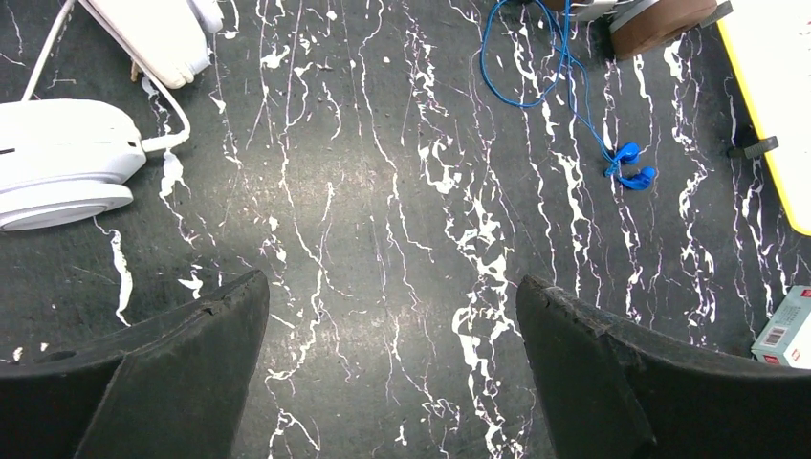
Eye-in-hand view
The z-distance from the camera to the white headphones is eighteen centimetres.
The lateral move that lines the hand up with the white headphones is fourteen centimetres left.
